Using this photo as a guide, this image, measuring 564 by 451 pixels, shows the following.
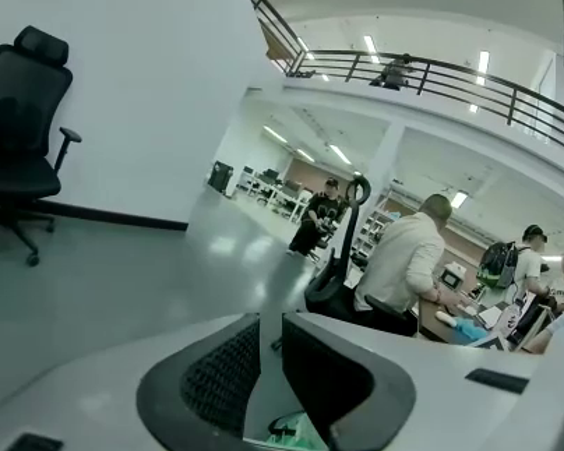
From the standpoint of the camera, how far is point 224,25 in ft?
4.247

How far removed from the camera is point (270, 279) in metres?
2.208

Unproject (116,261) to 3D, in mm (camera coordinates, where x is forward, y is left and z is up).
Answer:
(1212, 1138, -270)

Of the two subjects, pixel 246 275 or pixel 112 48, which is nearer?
pixel 112 48

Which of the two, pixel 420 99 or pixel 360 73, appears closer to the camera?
pixel 420 99

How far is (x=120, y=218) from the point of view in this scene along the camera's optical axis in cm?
156.6

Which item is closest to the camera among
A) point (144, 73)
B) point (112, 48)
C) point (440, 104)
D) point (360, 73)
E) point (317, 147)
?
point (112, 48)

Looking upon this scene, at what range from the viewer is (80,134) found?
3.411 feet

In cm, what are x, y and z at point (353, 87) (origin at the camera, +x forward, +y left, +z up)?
(313.2, -127.9, 236.5)

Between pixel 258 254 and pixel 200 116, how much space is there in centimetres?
174.2

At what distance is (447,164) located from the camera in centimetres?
295.8

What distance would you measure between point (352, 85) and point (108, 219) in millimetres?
4010

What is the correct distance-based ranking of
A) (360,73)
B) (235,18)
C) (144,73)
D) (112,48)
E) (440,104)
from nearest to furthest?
(112,48)
(144,73)
(235,18)
(440,104)
(360,73)

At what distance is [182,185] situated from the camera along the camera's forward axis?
186.9cm

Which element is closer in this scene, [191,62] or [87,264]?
[87,264]

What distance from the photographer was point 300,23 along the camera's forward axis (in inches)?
169.68

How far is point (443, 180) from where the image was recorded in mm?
3636

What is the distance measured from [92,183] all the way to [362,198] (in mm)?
1954

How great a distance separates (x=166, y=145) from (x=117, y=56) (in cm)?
80.3

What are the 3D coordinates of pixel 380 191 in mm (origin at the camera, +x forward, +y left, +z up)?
(2813, -1388, 458)

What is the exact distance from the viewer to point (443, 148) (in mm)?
2626

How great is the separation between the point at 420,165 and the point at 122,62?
460.4cm

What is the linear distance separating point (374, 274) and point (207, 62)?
2.032 m
